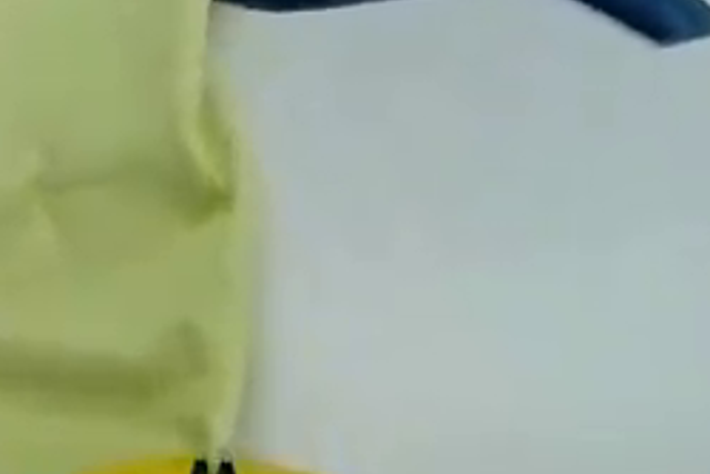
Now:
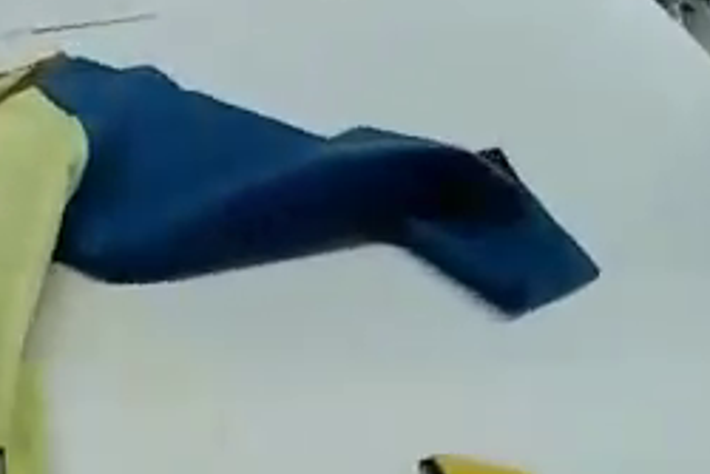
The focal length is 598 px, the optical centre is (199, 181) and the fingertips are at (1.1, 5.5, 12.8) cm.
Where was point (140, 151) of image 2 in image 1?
out of view
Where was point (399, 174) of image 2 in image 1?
out of view
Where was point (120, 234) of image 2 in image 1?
out of view
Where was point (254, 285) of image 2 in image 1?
[418, 8]
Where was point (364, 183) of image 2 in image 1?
out of view
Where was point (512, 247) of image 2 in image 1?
out of view
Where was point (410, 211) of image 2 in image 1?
out of view
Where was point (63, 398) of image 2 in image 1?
[250, 100]
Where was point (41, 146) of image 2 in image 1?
out of view
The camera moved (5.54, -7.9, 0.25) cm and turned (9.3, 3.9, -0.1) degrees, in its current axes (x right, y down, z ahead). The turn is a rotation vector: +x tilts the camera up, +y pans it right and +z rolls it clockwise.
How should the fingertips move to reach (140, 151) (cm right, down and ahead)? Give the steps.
Match in image 1: out of view, so can't triangulate
Estimated depth ≈ 33.1 cm
Right of the camera = (x - centre x) · depth / focal length = (140 - 199) · 33.1 / 598 = -3.3 cm
Down from the camera = (y - centre y) · depth / focal length = (151 - 181) · 33.1 / 598 = -1.7 cm
Offset = (right, down, depth) - fingertips = (-3.3, -1.7, 33.1) - (1.1, 5.5, 12.8) = (-4.4, -7.2, 20.3) cm
Between the fingers? no
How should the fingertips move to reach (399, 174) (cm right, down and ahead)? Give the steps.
Match in image 1: out of view, so can't triangulate
Estimated depth ≈ 24.7 cm
Right of the camera ≈ 8.6 cm
Down from the camera ≈ -0.3 cm
Offset = (right, down, depth) - fingertips = (8.6, -0.3, 24.7) - (1.1, 5.5, 12.8) = (7.5, -5.8, 11.9) cm
Between the fingers? no
